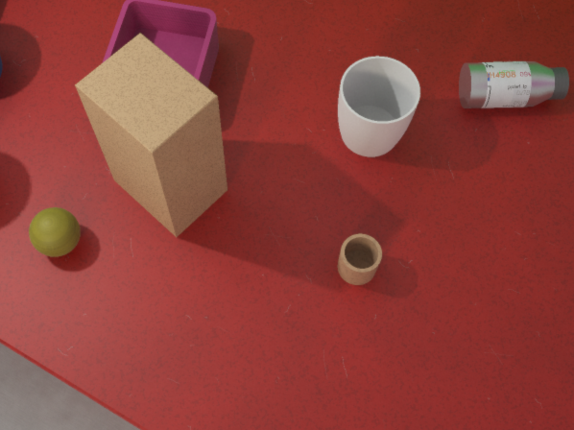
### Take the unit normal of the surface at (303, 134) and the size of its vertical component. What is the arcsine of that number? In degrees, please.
90°.

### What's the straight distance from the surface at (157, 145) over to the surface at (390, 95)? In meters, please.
0.266 m.

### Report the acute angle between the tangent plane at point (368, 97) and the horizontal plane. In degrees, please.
80°.

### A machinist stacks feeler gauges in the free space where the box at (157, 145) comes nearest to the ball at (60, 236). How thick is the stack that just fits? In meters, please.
0.052 m.

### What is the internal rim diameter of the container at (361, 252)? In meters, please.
0.028 m.

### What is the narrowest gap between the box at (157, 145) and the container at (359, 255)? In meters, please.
0.120 m.

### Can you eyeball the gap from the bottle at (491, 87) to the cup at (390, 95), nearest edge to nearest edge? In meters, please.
0.060 m.

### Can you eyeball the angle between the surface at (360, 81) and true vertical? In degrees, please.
4°.

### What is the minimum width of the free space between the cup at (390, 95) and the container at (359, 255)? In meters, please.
0.088 m.

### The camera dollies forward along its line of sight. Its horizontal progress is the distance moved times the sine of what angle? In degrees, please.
24°.

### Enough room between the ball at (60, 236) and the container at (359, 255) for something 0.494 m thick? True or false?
False.

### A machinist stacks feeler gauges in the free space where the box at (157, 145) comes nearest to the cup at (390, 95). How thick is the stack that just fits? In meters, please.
0.113 m.

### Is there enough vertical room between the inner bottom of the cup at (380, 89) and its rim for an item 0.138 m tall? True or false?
False.

